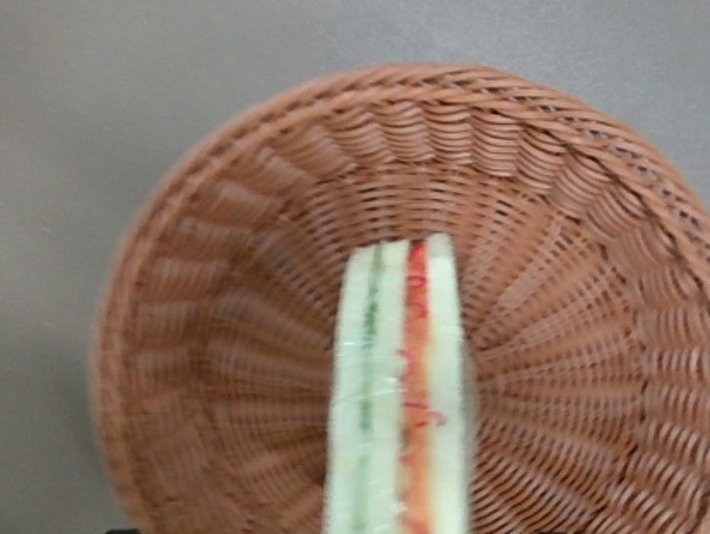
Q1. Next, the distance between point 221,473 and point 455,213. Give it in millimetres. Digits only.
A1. 179

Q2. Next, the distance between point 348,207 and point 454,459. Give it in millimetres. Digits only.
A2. 135

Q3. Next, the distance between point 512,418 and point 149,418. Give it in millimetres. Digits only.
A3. 177

